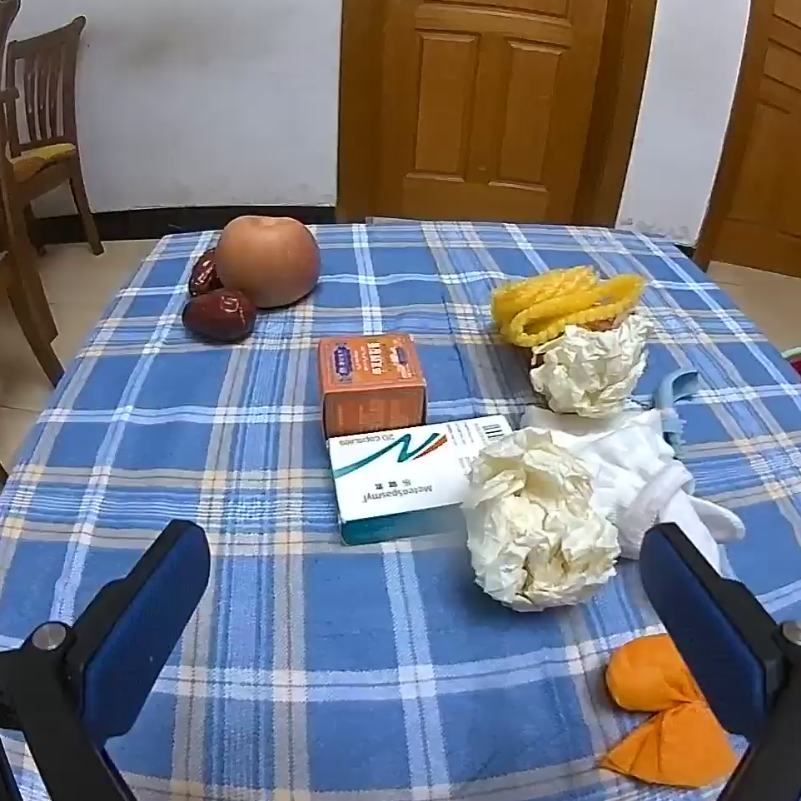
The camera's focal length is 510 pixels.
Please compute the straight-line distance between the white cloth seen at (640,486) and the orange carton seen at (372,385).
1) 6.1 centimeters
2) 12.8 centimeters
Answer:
2
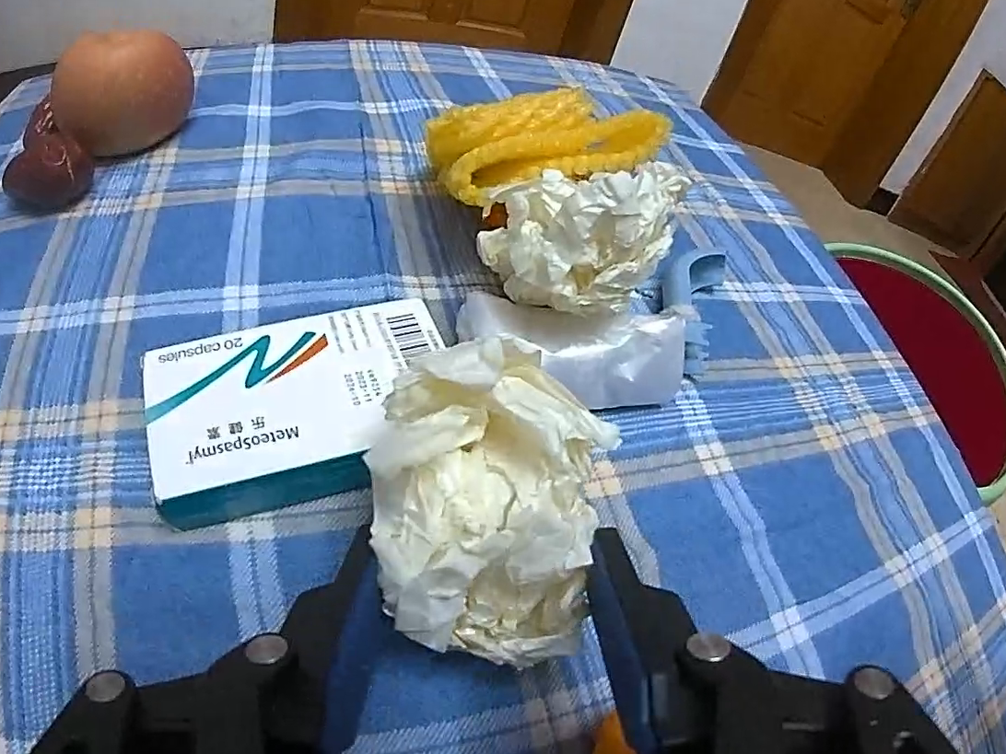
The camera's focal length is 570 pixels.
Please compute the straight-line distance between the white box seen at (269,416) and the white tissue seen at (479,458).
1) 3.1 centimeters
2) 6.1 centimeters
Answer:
2
